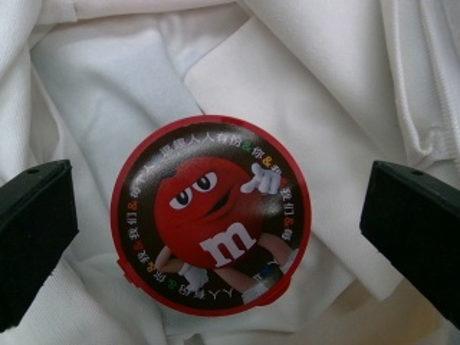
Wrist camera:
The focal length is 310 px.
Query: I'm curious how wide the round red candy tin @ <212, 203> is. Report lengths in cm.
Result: To grasp the round red candy tin @ <212, 203>, the gripper must open about 6.3 centimeters.
